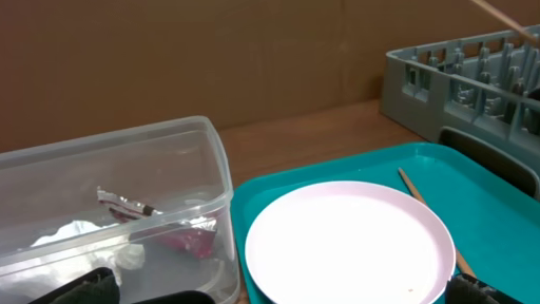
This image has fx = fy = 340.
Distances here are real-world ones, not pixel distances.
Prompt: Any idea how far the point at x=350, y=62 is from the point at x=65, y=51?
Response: About 461 mm, straight-line.

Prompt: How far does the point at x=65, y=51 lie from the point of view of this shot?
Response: I'd say 517 mm.

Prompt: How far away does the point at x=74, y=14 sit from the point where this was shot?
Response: Maybe 499 mm.

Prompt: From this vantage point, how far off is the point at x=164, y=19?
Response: About 527 mm.

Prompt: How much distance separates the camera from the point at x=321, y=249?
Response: Looks like 325 mm.

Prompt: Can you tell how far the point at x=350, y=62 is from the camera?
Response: 629 mm or so.

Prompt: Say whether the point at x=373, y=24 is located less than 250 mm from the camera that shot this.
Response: no

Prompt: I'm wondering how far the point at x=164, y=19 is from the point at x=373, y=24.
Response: Just about 356 mm.

